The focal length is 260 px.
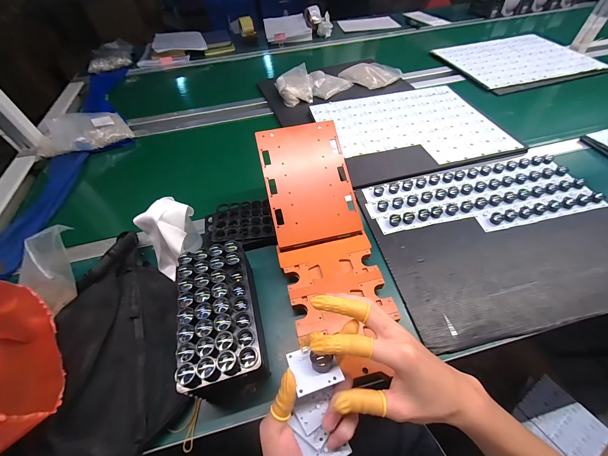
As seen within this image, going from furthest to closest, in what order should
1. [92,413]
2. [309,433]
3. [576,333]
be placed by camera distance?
[576,333] > [92,413] > [309,433]

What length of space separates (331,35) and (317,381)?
1482 millimetres

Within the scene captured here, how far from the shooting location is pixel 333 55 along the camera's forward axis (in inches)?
78.22

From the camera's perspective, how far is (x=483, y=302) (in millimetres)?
429

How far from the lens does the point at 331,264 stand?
18.01 inches

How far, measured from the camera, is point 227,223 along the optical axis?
0.524 m

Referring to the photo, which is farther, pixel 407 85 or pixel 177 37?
pixel 177 37

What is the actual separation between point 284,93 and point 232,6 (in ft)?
5.758

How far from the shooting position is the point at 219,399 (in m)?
0.368

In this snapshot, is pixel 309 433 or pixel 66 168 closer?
pixel 309 433

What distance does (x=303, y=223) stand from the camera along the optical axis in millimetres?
477

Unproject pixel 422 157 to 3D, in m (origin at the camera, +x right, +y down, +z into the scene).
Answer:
(0.295, -0.177, 0.650)

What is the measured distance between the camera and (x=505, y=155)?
0.636m

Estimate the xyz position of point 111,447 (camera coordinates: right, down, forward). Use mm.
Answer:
(-236, 270, 319)

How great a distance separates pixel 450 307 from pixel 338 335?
27.3 centimetres

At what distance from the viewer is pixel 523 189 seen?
1.827 ft

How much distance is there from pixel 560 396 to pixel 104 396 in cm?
110.4

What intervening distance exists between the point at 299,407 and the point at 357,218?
318 mm

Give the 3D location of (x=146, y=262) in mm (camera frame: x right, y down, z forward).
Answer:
(-300, 67, 495)

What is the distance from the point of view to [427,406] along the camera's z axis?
0.768 ft

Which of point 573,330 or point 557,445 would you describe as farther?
point 573,330

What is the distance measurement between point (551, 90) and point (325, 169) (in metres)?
1.246

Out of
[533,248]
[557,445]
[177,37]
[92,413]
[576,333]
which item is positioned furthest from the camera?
[177,37]
